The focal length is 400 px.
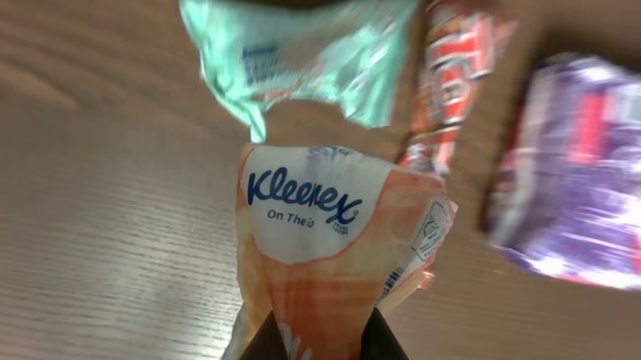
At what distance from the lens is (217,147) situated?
23.8 centimetres

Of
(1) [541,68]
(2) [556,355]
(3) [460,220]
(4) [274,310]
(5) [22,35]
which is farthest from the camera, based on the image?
(2) [556,355]

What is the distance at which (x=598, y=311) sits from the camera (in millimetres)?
320

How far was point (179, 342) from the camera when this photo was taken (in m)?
0.258

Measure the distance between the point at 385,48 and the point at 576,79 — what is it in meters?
0.106

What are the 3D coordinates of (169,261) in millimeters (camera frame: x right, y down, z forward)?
(-94, 51, 246)

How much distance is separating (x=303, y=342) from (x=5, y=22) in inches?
9.18

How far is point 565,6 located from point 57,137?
32.0 cm

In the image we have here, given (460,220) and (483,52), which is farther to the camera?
(460,220)

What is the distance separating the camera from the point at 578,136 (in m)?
0.214

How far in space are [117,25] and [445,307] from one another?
27.8 cm

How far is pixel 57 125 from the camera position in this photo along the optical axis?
0.218 metres

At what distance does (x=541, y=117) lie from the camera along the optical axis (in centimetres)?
23.2

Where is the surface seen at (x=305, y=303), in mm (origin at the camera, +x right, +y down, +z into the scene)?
(-3, 25, 80)

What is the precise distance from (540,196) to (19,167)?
294 mm

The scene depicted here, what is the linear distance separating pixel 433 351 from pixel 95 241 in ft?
0.806

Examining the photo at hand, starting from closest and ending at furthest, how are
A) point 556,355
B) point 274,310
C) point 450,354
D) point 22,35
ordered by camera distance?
point 274,310
point 22,35
point 450,354
point 556,355

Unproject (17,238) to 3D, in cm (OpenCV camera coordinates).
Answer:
(-17.5, 3.4, 22.6)

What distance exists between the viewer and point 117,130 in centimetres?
22.5

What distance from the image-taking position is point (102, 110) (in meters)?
0.221

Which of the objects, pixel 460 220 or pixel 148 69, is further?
pixel 460 220

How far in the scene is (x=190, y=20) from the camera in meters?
0.197

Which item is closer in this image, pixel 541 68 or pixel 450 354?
pixel 541 68
